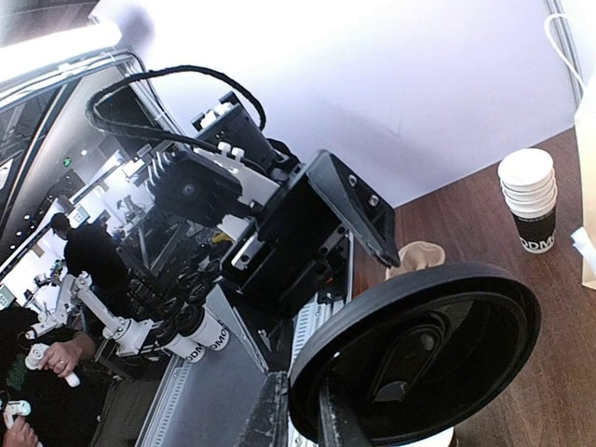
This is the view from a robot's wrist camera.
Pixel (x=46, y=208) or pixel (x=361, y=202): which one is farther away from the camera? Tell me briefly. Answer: Pixel (x=46, y=208) is more distant.
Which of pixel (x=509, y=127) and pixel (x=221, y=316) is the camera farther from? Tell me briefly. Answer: Pixel (x=509, y=127) is the farther one.
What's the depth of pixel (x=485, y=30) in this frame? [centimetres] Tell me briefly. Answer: I'd estimate 54.5 cm.
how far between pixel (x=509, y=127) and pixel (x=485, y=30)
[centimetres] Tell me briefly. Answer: They're about 25.3 cm apart.
